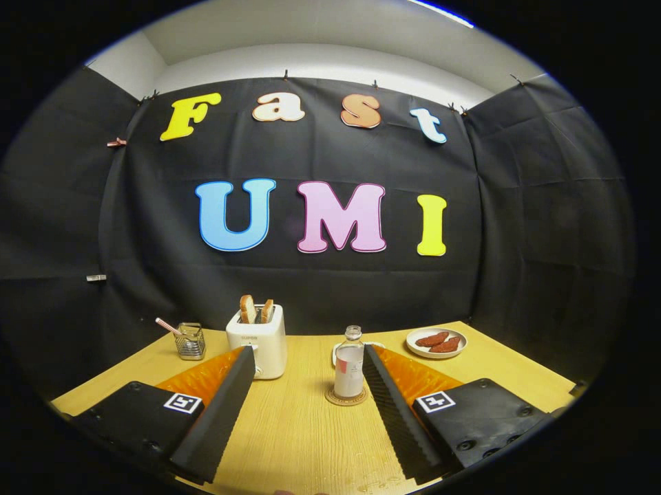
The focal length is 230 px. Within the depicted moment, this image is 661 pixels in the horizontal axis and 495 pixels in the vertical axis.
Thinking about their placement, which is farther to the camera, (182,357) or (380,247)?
(380,247)

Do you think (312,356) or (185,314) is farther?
(185,314)

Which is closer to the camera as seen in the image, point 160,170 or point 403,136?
point 160,170

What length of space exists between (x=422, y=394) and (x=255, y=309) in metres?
0.56

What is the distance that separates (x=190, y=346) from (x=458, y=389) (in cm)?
63.6

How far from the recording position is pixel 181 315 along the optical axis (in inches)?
27.67

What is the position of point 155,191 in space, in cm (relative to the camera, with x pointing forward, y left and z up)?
(68.0, 69.6, 27.1)

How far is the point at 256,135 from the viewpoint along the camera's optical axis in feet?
2.56

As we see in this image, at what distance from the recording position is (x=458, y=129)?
3.376ft

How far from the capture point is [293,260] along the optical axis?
78.9 cm

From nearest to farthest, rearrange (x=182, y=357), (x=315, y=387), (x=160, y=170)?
(x=315, y=387), (x=182, y=357), (x=160, y=170)

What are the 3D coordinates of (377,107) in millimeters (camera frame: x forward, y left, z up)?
(911, -251, 809)

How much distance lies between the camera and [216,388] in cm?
7.7

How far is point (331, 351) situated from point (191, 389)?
22.42 inches

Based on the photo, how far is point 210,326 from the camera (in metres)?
0.72

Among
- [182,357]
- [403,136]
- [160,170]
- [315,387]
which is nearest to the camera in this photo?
[315,387]

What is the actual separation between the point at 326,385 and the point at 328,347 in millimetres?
207

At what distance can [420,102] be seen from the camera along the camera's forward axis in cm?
98.4

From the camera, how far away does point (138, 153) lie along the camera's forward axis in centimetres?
65.4

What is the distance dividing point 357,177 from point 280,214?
350 millimetres

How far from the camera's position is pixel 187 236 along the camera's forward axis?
28.00 inches

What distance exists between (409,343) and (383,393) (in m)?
0.60

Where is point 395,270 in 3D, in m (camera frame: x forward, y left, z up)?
(0.877, -0.262, -0.104)
